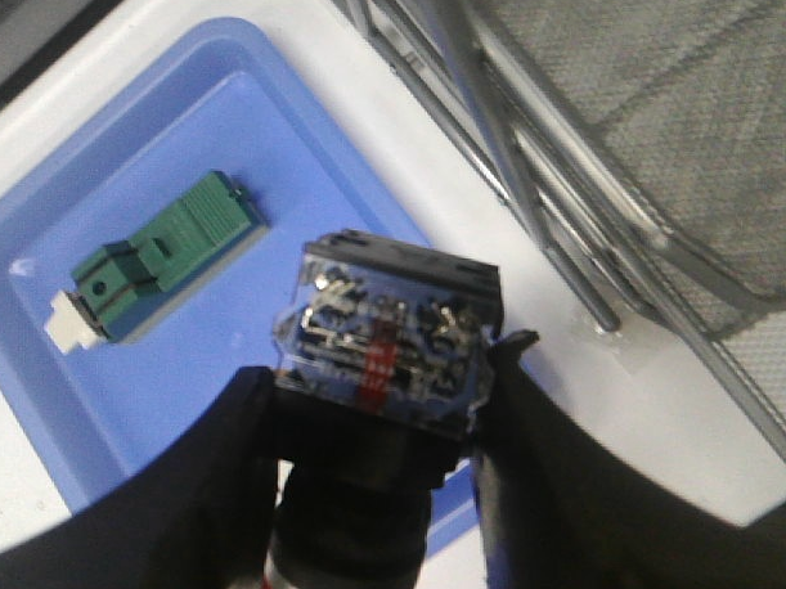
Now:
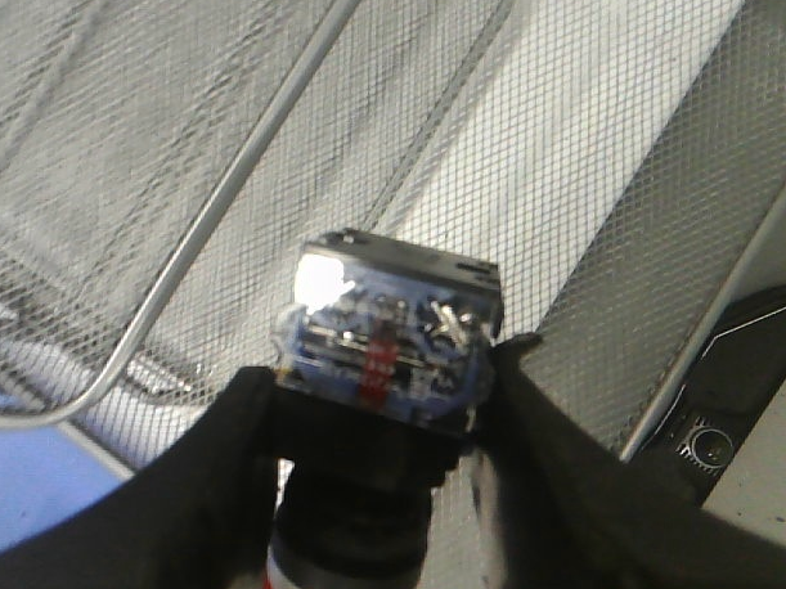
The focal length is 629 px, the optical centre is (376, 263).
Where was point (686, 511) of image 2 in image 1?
on the gripper
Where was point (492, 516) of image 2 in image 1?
on the gripper
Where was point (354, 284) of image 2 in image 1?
moved
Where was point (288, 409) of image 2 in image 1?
on the gripper
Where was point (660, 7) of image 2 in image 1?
out of view
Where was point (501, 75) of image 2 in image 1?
out of view
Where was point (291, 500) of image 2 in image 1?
on the gripper
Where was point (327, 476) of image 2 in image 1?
on the gripper
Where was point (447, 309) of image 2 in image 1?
moved
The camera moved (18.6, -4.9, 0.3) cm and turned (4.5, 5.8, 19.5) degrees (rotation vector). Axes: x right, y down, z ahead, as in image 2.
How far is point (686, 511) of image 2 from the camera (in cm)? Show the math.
Match in image 1: it moves with the camera, so can't triangulate
Estimated depth ≈ 6.9 cm
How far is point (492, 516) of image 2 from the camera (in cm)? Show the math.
Match in image 1: it moves with the camera, so can't triangulate
Estimated depth ≈ 10.0 cm
